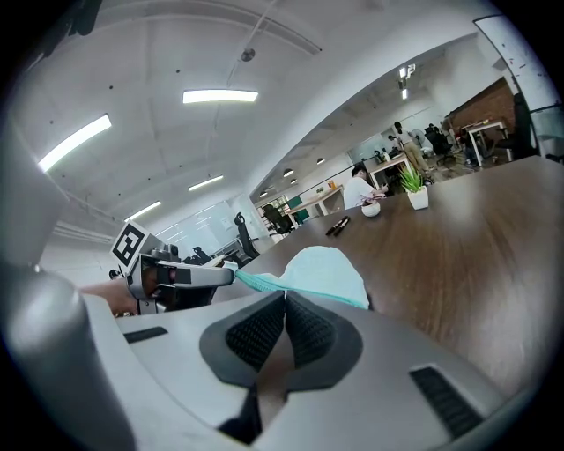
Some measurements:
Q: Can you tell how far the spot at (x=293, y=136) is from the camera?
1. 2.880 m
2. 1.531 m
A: 1
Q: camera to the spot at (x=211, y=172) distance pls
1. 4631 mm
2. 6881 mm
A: 1
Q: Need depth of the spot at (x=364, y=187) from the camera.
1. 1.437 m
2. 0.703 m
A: 1
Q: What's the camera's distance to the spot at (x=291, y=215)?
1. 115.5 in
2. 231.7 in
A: 1
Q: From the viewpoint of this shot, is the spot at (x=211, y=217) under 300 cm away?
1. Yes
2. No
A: 2
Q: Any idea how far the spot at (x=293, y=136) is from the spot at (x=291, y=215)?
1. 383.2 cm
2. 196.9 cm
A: 2
